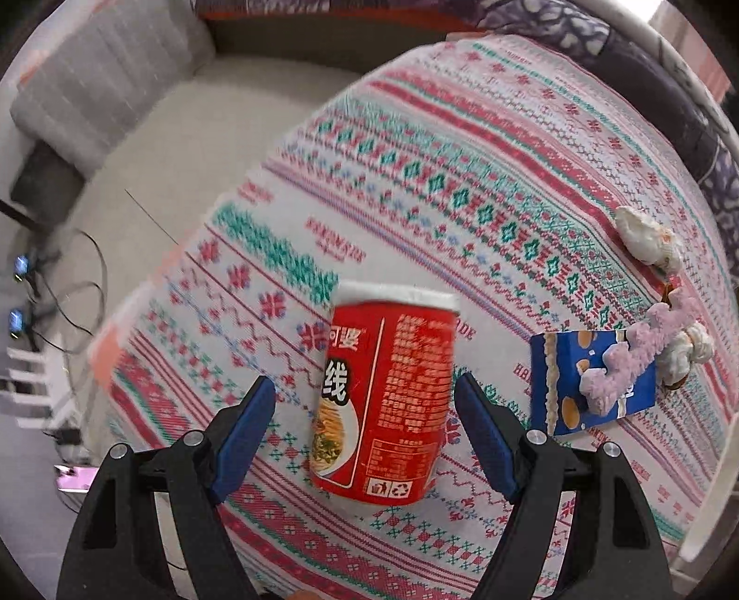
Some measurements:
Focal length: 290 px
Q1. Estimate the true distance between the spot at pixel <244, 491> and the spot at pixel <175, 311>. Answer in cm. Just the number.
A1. 11.6

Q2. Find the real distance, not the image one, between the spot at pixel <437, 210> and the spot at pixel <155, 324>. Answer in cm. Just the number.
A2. 19.2

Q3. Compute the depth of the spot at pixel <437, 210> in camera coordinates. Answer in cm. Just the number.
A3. 16.1

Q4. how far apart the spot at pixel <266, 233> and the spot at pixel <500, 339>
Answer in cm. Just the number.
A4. 14.6

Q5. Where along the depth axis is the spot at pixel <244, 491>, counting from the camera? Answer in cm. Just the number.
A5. 12.6

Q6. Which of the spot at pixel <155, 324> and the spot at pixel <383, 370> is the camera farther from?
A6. spot at pixel <155, 324>

